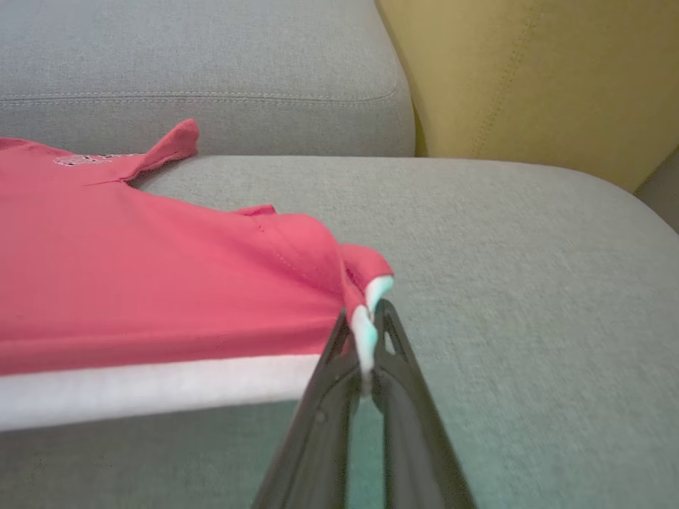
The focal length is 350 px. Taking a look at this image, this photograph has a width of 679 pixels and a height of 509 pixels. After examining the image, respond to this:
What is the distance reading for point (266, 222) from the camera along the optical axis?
19.3 centimetres

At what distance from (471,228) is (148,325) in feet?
0.63

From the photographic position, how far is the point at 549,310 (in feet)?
0.61

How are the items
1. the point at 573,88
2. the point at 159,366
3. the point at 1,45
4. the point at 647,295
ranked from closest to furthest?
1. the point at 159,366
2. the point at 647,295
3. the point at 573,88
4. the point at 1,45

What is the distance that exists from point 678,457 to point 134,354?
9.85 inches

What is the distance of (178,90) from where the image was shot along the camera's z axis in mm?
383

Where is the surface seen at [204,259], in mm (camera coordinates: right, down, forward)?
(-69, 3, 184)

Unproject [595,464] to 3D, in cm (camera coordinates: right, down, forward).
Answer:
(11.2, 9.2, 13.5)

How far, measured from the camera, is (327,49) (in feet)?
1.41

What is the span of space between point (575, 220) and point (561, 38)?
0.19m

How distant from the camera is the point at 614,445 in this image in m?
0.14

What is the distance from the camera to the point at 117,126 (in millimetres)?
385

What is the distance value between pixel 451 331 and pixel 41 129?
45.0 centimetres

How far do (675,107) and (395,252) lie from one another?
418 millimetres

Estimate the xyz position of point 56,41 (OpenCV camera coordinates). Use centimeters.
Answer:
(-30.0, -22.6, 39.3)

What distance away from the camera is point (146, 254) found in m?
0.19

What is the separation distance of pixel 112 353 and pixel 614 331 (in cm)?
25.2

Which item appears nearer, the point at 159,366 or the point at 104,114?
the point at 159,366

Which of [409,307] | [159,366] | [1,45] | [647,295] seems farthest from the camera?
[1,45]

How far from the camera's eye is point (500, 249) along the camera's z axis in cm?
21.5

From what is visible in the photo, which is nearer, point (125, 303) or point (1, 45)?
point (125, 303)

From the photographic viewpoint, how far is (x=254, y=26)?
43.3cm
